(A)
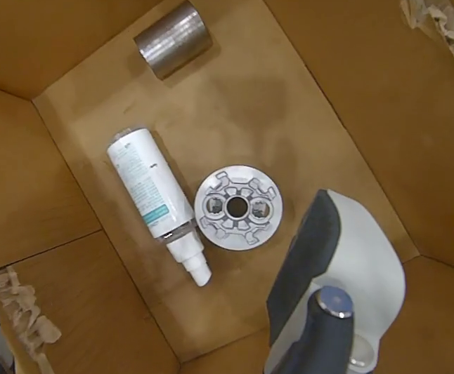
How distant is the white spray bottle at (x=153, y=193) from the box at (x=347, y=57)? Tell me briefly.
Estimated: 15.9 cm.
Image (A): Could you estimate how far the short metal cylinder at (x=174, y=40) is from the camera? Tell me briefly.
25.8 cm.
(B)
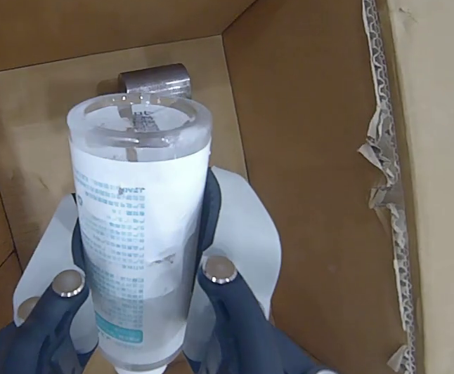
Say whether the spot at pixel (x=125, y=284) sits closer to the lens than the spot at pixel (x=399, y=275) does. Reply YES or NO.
YES
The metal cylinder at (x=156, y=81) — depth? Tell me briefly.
I'd say 25.2 cm.
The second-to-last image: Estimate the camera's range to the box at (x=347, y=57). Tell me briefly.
Around 21.4 cm.
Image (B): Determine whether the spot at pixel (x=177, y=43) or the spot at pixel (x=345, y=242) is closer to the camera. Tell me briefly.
It looks like the spot at pixel (x=345, y=242) is nearer.
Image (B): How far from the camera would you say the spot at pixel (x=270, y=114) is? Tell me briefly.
Somewhere near 26.7 cm.
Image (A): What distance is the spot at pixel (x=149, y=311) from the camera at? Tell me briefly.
Somewhere near 30.1 cm.
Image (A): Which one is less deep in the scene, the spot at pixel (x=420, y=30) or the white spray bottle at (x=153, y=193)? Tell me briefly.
The spot at pixel (x=420, y=30), it seems.
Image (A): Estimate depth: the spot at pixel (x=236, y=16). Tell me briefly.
It's roughly 28.4 cm from the lens.
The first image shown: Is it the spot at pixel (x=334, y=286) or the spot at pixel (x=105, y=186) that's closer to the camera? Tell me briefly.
It looks like the spot at pixel (x=334, y=286) is nearer.
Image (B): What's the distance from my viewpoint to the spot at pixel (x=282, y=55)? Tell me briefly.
I'd say 23.7 cm.
